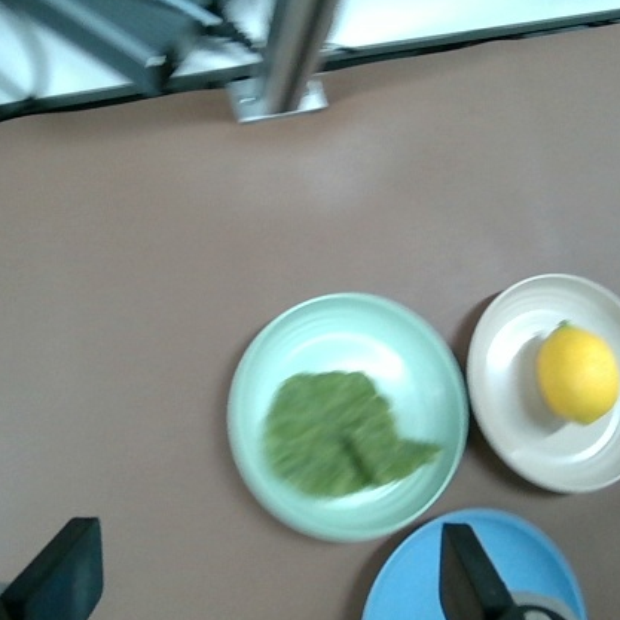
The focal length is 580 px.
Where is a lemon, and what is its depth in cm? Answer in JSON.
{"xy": [579, 373], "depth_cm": 50.2}
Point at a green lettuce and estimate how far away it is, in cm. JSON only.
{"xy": [335, 443], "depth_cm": 47.6}
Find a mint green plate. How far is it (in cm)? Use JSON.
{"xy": [341, 332], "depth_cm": 50.9}
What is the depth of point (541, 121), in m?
0.617
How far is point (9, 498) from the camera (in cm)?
43.2
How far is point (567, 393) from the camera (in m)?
0.505
